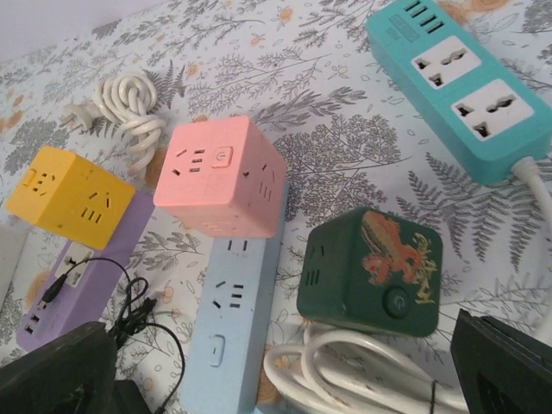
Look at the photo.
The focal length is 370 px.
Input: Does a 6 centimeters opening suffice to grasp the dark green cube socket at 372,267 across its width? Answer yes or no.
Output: no
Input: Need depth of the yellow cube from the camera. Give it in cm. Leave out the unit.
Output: 27.2
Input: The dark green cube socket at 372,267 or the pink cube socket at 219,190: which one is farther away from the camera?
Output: pink cube socket
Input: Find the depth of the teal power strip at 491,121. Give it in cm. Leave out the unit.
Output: 21.9
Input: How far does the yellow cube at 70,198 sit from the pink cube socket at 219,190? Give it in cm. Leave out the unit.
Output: 13.7
